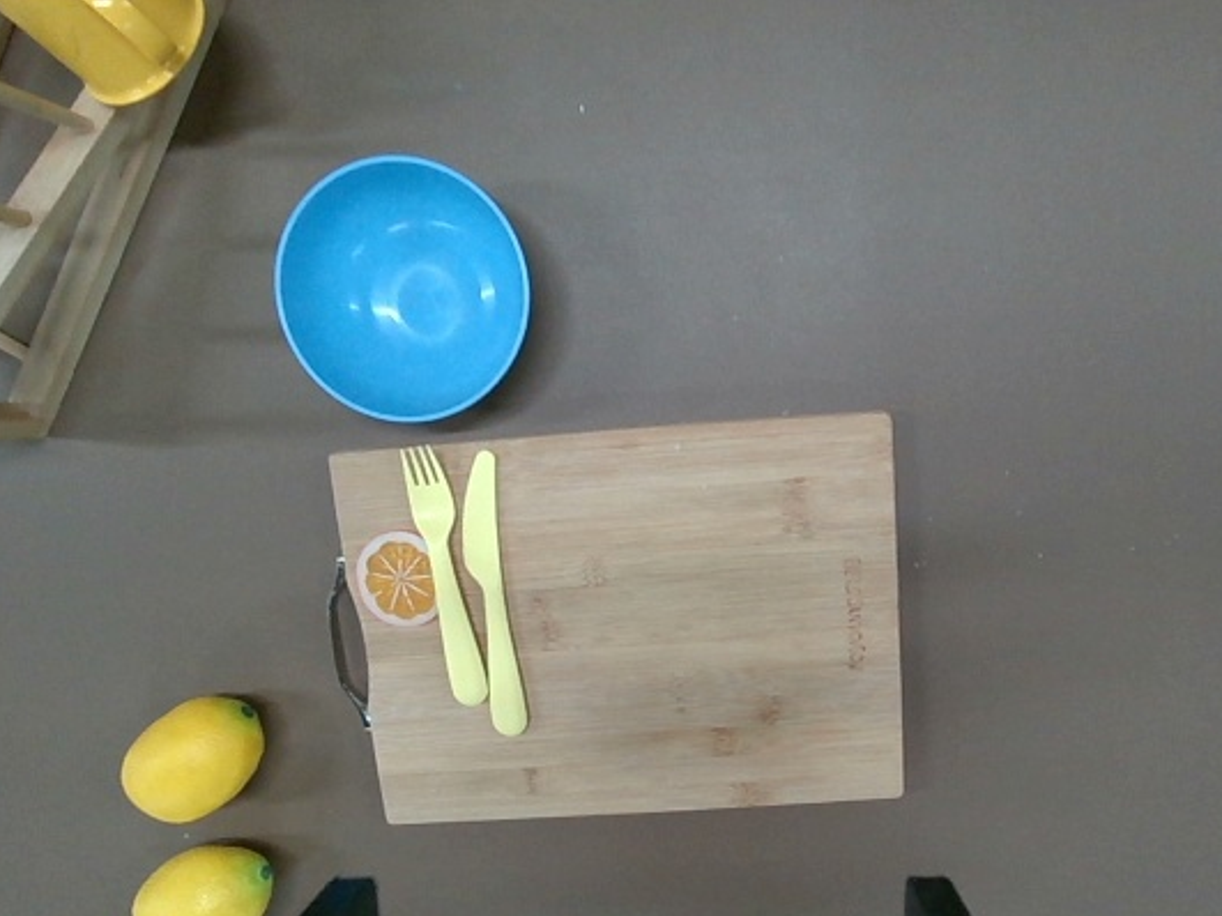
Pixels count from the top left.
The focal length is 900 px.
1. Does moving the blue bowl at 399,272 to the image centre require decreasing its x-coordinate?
no
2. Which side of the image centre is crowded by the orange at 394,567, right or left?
left
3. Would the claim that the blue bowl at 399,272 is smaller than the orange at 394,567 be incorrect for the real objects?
yes
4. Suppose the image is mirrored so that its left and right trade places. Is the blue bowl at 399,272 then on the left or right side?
right
